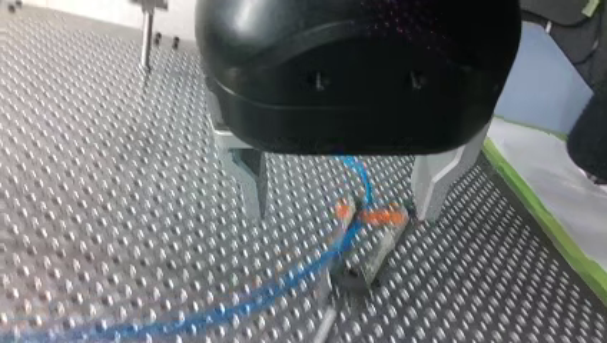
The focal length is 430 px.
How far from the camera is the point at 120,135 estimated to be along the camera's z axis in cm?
48.1

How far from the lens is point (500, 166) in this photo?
719mm

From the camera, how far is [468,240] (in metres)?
0.511

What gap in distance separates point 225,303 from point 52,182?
19.7 cm

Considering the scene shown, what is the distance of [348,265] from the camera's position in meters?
0.417

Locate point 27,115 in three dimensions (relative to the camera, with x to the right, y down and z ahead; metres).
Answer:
(-0.296, -0.070, 0.462)

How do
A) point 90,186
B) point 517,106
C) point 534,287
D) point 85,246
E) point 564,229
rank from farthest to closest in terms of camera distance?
point 517,106 → point 564,229 → point 534,287 → point 90,186 → point 85,246

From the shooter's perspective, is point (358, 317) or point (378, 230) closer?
point (358, 317)

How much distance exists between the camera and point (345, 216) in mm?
466

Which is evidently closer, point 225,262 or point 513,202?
point 225,262

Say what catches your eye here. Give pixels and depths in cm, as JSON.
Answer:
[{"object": "orange-tabbed clip", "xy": [372, 215], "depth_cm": 49.4}]

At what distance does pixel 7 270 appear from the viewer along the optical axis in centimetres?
31.0

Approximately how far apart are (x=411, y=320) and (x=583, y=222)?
41.7 centimetres

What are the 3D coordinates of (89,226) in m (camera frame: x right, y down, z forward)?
(-0.181, 0.038, 0.365)

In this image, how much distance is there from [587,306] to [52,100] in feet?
2.089

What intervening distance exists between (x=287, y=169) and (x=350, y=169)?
3.61 inches

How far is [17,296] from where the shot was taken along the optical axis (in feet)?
0.977

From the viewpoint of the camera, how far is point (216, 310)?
1.098ft
